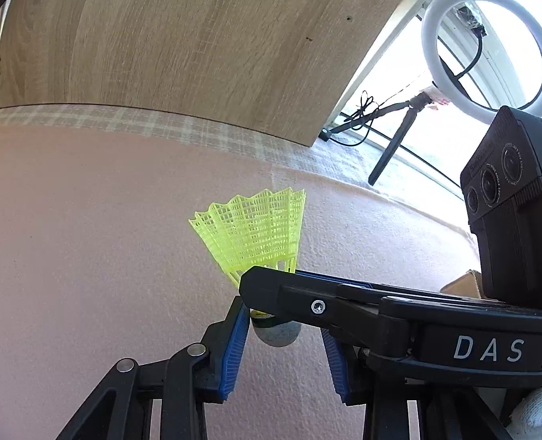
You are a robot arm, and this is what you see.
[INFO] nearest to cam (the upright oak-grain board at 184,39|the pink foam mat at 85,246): the pink foam mat
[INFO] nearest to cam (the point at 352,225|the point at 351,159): the point at 352,225
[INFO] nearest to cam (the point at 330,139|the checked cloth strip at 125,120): the checked cloth strip at 125,120
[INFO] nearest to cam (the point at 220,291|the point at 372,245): the point at 220,291
